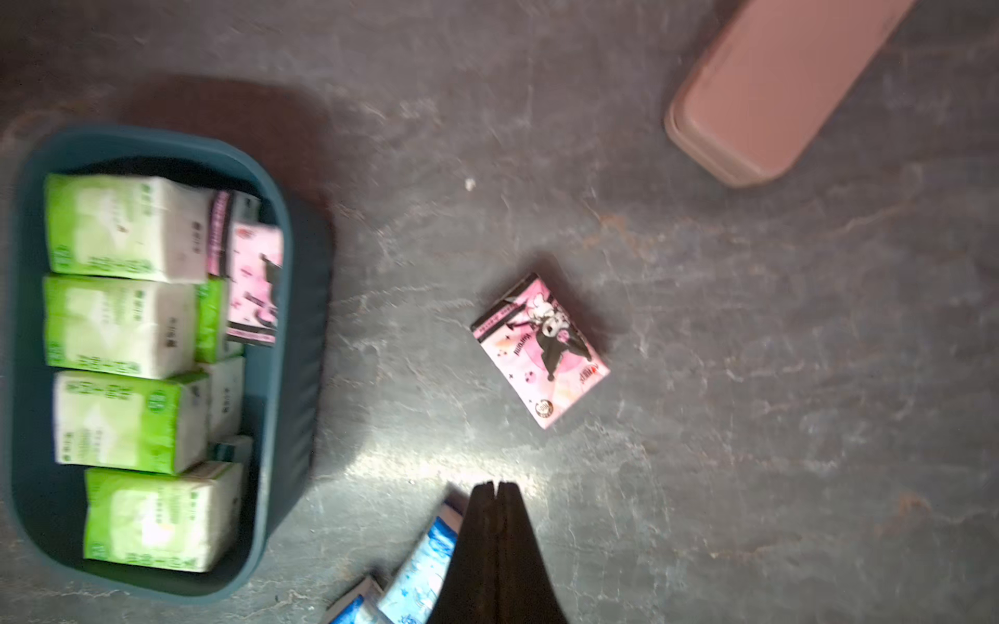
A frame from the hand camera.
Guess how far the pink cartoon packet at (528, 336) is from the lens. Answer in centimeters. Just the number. 21.1
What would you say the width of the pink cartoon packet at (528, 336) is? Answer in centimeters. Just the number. 5.0
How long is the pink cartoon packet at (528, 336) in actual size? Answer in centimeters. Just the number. 7.3
